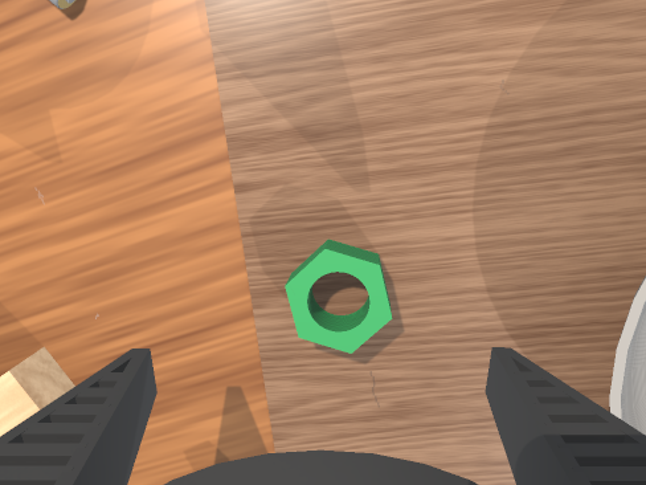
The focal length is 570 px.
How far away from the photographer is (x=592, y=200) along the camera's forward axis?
192 millimetres

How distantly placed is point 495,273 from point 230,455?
0.12 m

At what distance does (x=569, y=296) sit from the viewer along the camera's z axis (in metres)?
0.20

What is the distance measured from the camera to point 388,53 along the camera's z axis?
18.7 centimetres

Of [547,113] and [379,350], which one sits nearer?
[547,113]

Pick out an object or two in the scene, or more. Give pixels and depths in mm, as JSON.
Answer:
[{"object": "nut", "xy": [330, 323], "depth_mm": 196}]

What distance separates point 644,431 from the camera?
18.3cm

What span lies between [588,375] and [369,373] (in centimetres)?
7.7

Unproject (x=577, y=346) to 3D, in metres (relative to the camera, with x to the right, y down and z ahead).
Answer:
(0.090, 0.037, 0.202)

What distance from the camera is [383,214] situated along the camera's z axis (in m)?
0.20

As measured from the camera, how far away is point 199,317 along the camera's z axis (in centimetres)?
21.1

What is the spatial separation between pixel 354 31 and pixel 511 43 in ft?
0.17

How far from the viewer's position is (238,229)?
0.20 metres

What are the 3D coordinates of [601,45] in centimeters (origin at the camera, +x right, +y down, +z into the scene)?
(8.8, -6.2, 18.2)

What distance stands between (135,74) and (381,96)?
8.5 centimetres

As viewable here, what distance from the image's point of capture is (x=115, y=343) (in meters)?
0.22
